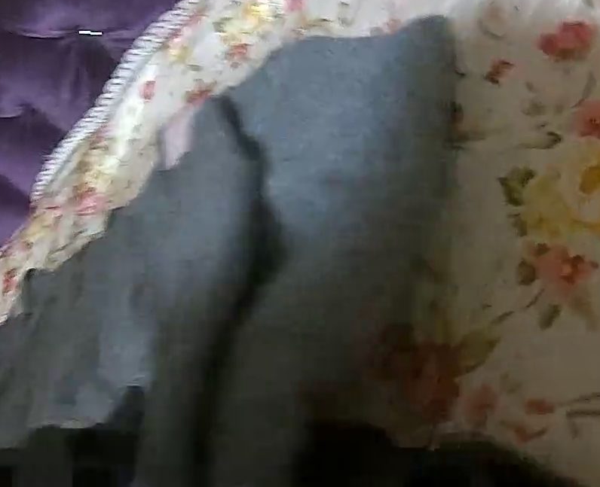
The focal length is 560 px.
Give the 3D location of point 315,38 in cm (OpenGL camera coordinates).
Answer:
(0.7, 7.3, -19.1)

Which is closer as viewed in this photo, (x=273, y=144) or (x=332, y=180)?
(x=332, y=180)

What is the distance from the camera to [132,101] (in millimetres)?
341

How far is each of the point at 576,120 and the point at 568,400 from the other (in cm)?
6.2

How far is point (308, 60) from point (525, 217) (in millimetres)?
101

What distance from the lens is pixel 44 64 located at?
417 millimetres

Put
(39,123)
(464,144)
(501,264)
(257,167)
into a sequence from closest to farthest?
(501,264) → (464,144) → (257,167) → (39,123)

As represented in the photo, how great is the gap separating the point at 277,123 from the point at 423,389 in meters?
0.10

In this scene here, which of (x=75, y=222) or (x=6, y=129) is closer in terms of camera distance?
(x=75, y=222)

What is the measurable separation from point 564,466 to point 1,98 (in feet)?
1.65

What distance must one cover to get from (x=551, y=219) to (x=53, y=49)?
0.42 m

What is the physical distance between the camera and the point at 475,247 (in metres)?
0.12

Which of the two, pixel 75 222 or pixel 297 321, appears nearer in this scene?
pixel 297 321

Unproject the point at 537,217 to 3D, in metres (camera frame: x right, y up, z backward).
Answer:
(0.052, 0.006, -0.115)

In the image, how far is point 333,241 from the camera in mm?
129

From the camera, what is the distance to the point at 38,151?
48.2cm

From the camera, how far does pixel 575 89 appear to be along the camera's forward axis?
0.12 meters

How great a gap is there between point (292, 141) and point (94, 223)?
0.19 meters

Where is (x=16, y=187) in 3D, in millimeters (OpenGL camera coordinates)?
(-286, 60, -519)

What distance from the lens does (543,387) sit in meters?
0.10

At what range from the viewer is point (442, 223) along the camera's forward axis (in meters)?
0.14

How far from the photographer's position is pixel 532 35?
0.440 feet

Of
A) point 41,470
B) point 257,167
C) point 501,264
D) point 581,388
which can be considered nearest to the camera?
point 41,470
